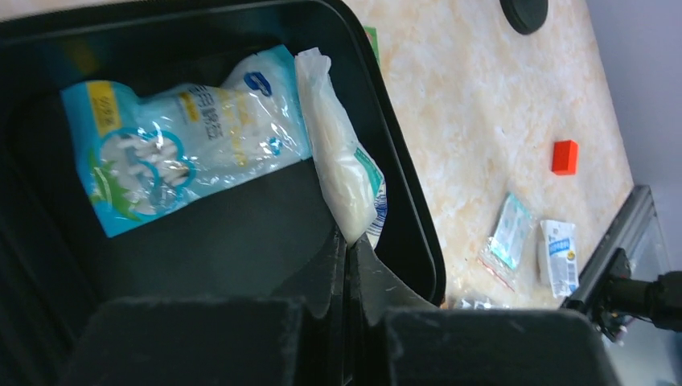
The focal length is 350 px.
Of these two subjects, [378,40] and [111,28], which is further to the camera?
[378,40]

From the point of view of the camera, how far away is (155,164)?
0.728 ft

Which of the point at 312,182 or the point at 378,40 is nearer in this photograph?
the point at 312,182

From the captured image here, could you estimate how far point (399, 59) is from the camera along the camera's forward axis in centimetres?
37.7

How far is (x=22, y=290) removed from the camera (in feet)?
0.54

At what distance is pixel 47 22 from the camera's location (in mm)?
151

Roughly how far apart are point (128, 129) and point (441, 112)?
323 millimetres

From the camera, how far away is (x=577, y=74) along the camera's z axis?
2.002 feet

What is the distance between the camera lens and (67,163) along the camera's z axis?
0.697 feet

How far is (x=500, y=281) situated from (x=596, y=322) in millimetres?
279

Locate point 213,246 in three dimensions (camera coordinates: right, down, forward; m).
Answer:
(-0.100, 0.040, 0.259)

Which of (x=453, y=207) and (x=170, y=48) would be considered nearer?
(x=170, y=48)

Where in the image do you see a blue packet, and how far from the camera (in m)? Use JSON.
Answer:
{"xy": [177, 153], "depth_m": 0.226}

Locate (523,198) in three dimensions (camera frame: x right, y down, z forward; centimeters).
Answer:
(25.8, 0.8, 50.3)

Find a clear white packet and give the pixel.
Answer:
(342, 161)

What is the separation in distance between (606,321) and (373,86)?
64.6 centimetres

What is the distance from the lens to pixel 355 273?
9.5 centimetres

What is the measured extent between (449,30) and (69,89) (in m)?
0.39

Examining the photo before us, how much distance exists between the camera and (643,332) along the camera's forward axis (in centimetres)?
73.5
